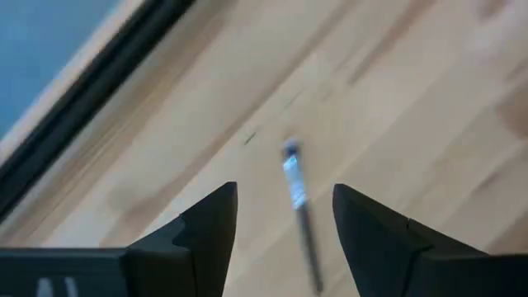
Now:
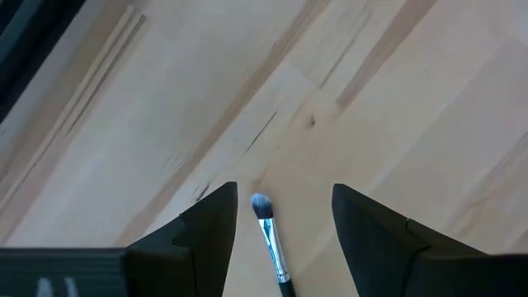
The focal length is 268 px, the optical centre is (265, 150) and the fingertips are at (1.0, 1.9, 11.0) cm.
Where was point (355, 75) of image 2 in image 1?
[362, 63]
